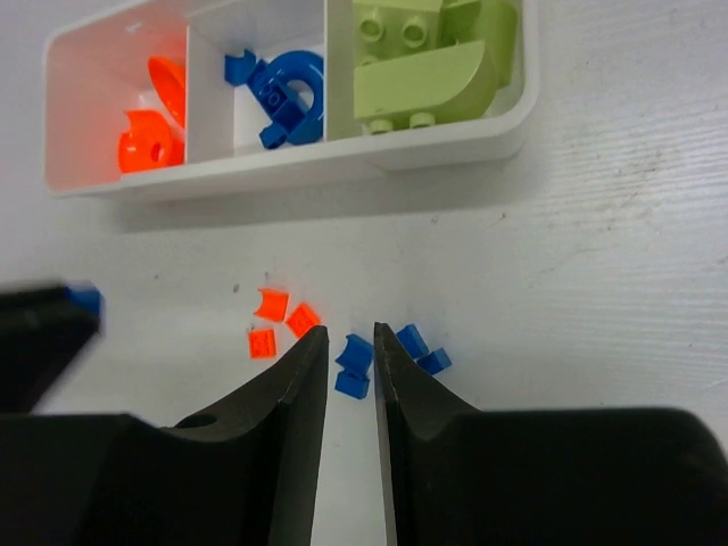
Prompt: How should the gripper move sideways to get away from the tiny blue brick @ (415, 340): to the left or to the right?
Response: left

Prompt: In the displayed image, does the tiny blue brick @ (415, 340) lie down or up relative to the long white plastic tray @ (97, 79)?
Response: down

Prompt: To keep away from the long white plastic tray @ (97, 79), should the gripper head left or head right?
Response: right

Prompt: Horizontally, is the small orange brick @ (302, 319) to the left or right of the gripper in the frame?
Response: left

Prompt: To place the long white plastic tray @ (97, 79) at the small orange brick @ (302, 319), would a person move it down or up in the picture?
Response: down

